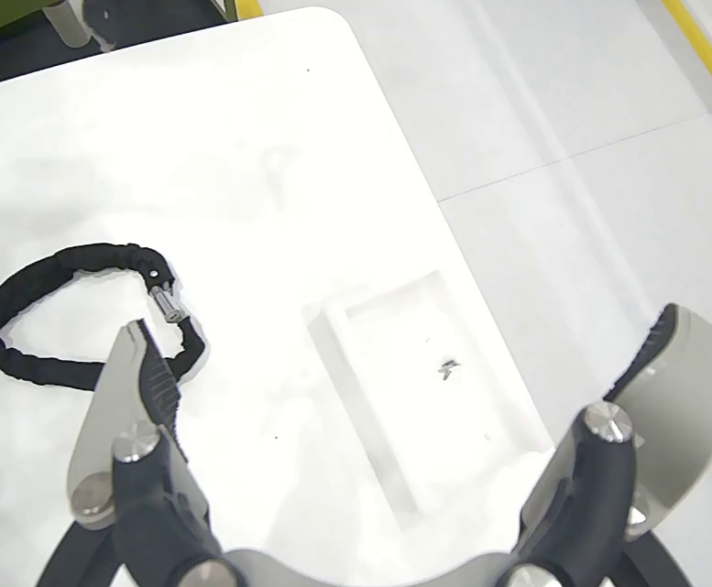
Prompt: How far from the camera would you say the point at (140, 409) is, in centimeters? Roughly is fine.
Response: 10 centimeters

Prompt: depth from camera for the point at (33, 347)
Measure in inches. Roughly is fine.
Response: 19 inches

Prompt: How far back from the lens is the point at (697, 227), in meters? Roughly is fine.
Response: 1.33 meters

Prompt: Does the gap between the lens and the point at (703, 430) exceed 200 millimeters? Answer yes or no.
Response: no

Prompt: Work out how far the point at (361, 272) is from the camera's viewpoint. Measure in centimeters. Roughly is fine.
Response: 54 centimeters

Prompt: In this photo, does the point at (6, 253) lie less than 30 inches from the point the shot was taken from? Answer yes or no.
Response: yes

